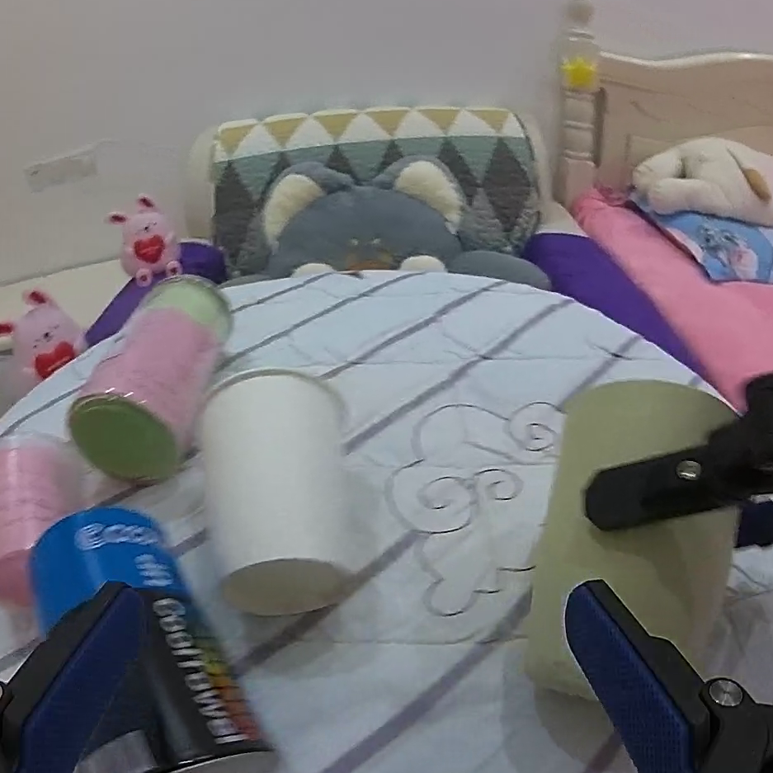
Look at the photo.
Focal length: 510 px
Input: Would it be a mistake to describe the pink cup at (25, 478) as being to the left of the white paper cup at (269, 429) in this photo?
Output: no
Input: Does a tool sliding straight from the white paper cup at (269, 429) to the pink cup at (25, 478) move toward the image's right edge?
Output: no
